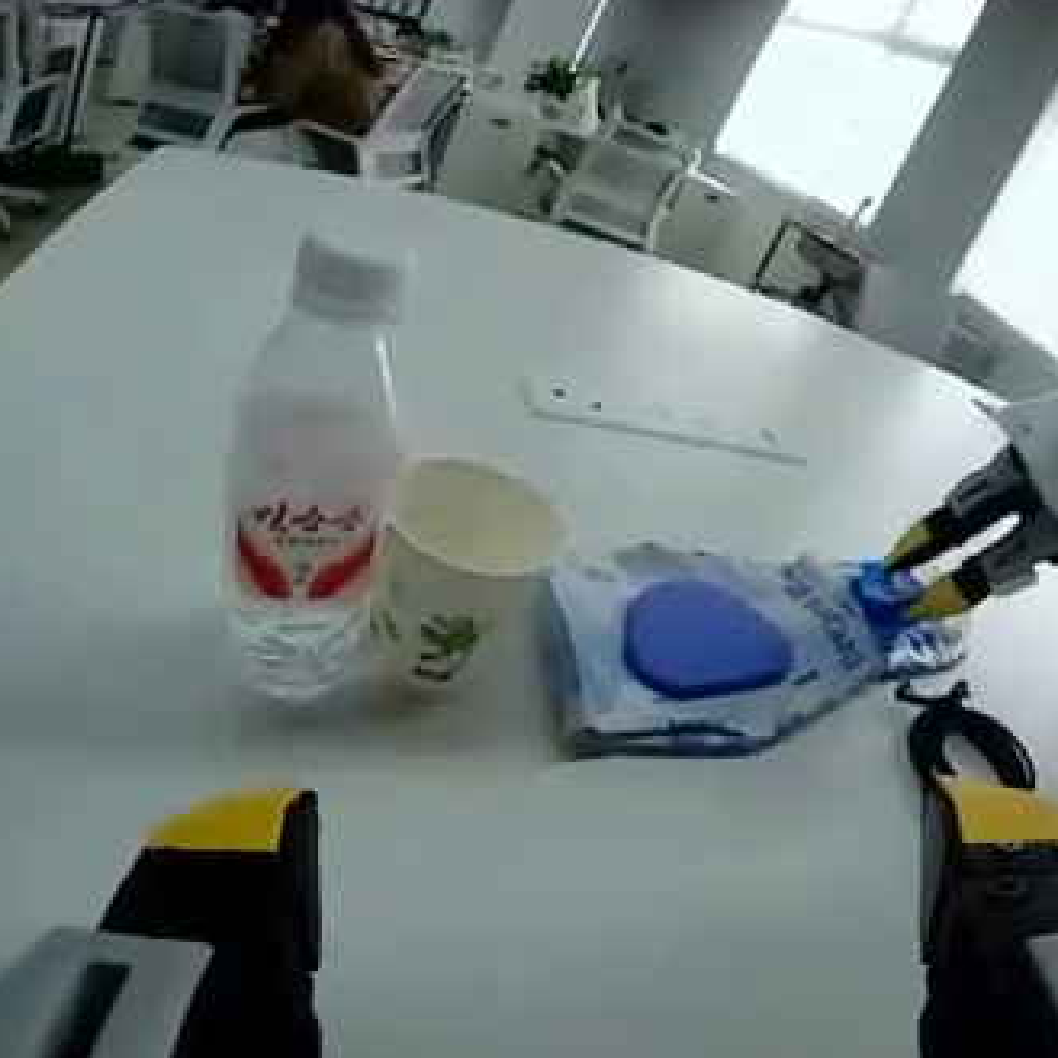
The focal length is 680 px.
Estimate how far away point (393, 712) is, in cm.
25.5
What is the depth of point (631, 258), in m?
1.04
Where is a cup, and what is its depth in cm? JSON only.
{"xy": [451, 570], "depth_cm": 22.0}
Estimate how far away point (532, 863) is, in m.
0.23
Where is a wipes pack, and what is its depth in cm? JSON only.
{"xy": [705, 654], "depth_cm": 34.8}
